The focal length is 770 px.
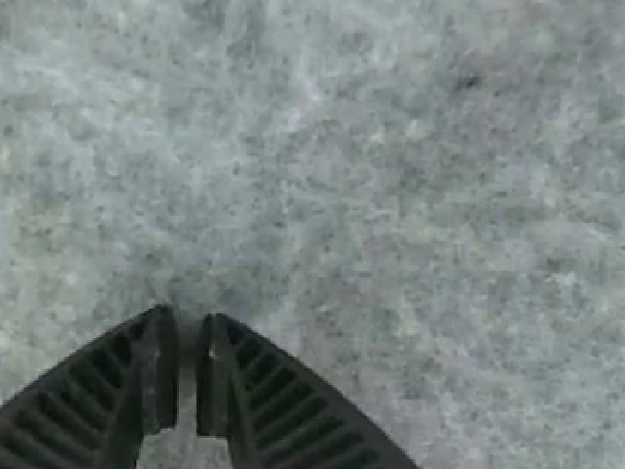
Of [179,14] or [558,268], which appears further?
[558,268]

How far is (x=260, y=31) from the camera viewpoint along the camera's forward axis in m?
0.114

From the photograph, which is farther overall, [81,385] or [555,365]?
[555,365]

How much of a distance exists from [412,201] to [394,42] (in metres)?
0.025

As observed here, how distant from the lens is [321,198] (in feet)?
0.399

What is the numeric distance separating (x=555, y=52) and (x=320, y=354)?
0.060 m

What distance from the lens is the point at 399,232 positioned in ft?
0.412

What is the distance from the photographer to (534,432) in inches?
5.48

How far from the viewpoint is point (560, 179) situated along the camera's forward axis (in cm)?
13.0

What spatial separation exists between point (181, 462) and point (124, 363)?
2.4 cm

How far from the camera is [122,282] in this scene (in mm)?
117

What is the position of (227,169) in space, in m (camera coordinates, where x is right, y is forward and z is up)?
(-0.013, 0.117, 0.010)

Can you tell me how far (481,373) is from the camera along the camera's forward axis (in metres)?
0.134

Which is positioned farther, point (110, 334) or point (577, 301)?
point (577, 301)

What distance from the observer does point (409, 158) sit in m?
0.123

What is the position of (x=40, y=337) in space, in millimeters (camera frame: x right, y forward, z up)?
(-42, 116, -16)

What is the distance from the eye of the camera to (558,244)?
0.433 ft

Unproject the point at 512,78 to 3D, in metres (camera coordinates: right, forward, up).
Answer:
(0.031, 0.124, 0.024)

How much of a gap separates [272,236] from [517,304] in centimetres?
4.3

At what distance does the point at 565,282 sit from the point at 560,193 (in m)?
0.015
